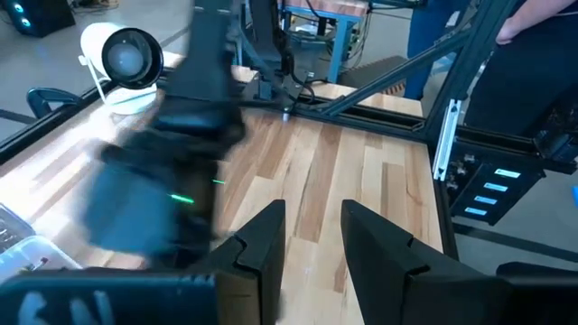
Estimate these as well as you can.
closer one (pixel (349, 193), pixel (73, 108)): Pixel (349, 193)
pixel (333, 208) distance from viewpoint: 48.3 cm
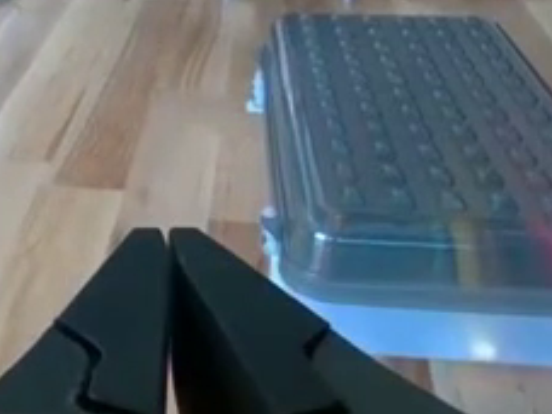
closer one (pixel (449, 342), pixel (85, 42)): Pixel (449, 342)
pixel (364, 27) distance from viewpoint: 44.6 cm
